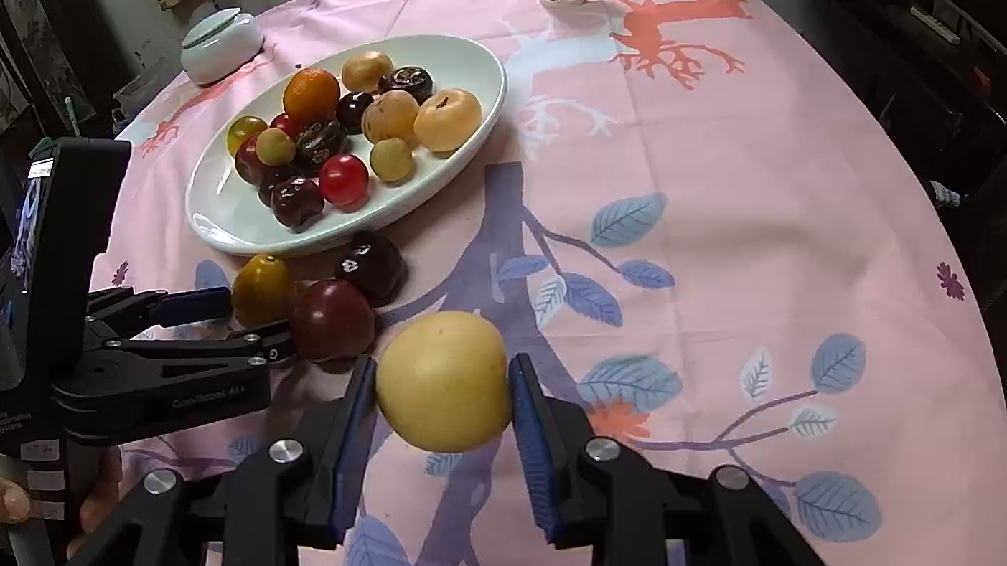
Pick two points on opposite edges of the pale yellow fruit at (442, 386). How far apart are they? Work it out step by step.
Real size: about 3.8 cm
Edges: (436, 312), (448, 453)
Size in pixels = sqrt((448 - 436)^2 + (453 - 312)^2) = 142 px
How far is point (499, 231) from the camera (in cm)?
23.5
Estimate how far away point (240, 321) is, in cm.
21.9
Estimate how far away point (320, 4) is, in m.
0.655
